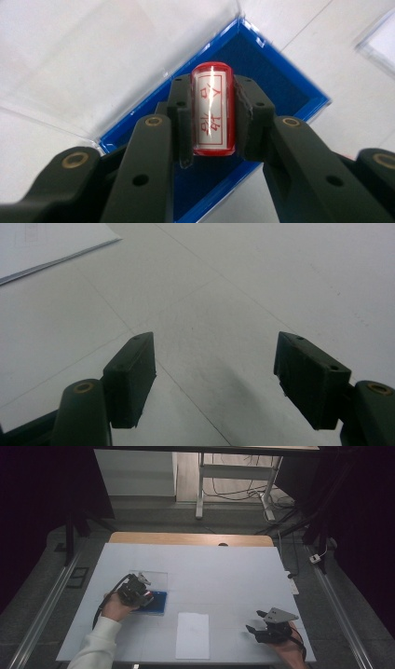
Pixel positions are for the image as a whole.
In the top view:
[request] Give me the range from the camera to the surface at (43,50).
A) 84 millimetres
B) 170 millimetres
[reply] B
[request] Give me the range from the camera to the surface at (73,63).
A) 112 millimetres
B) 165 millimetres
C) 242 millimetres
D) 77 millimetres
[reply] B
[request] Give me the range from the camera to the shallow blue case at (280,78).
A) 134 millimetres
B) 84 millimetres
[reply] A
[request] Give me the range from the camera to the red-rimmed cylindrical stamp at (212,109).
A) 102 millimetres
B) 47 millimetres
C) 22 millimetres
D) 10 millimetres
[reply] A
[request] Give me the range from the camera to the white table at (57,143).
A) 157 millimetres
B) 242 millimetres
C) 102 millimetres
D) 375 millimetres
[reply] A
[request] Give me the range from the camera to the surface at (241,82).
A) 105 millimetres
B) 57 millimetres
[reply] A
